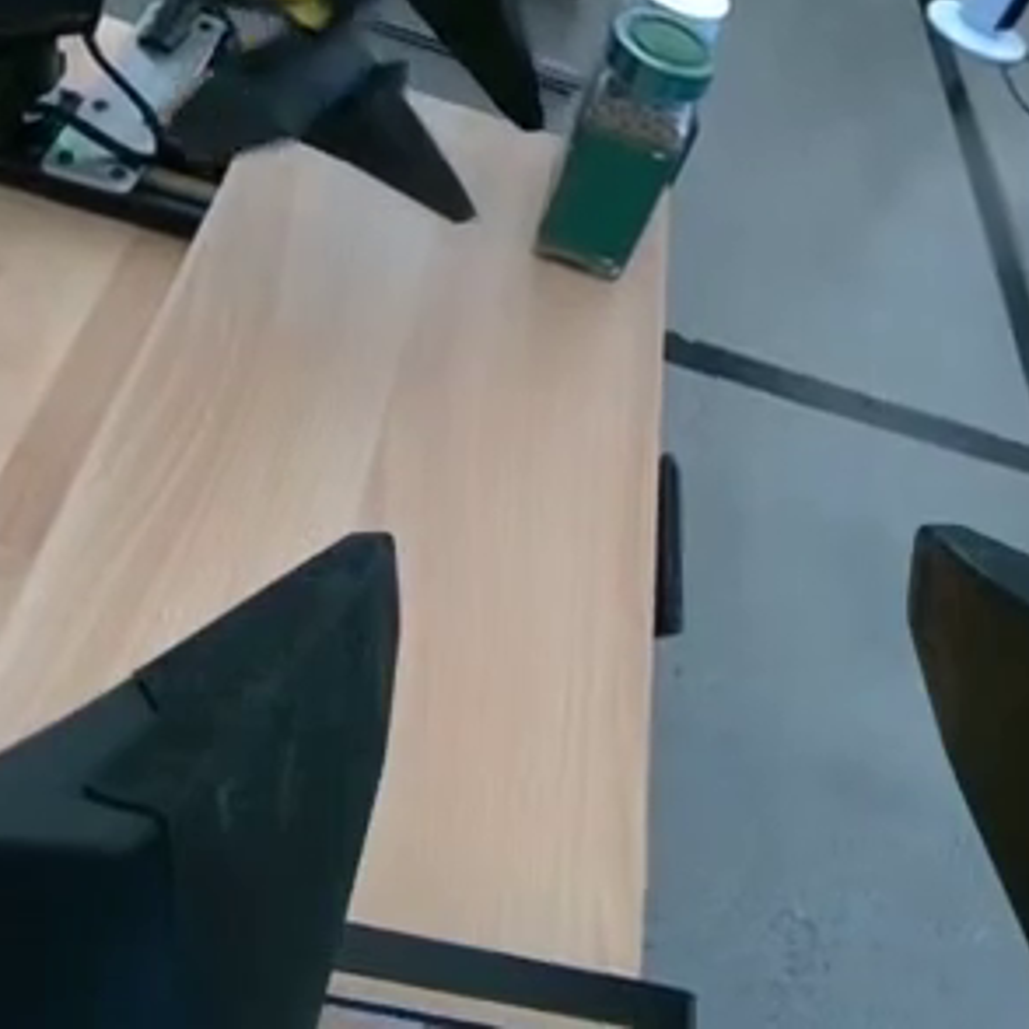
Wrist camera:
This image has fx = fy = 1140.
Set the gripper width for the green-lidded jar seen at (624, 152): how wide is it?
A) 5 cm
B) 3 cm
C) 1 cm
A

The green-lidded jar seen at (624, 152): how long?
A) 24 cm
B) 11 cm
B

